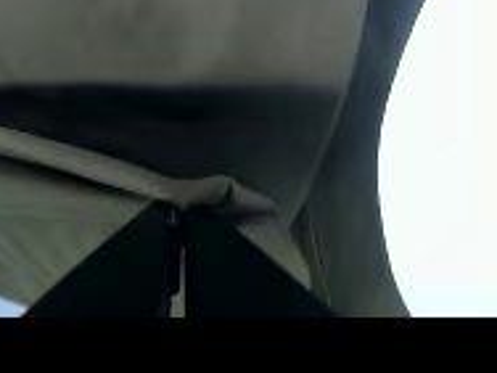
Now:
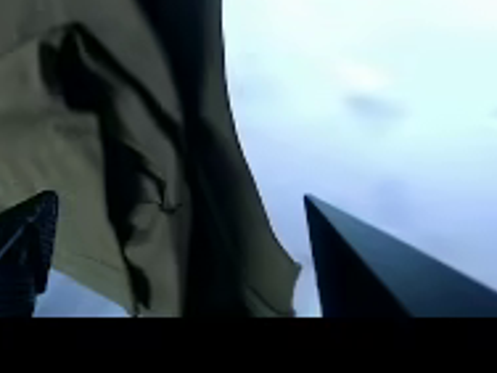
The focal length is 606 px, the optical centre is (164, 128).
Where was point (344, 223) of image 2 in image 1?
on the gripper
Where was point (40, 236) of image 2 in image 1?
on the gripper
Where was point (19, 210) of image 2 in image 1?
on the gripper
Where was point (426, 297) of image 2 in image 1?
on the gripper
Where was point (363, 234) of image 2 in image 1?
on the gripper
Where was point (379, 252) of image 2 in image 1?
on the gripper
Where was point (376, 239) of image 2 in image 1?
on the gripper
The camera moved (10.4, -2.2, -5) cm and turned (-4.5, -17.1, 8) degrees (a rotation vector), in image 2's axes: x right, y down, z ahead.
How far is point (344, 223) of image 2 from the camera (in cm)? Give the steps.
Match in image 1: it moves with the camera, so can't triangulate
Estimated depth ≈ 14.3 cm
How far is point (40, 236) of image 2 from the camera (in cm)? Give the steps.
Match in image 1: it moves with the camera, so can't triangulate
Estimated depth ≈ 15.2 cm
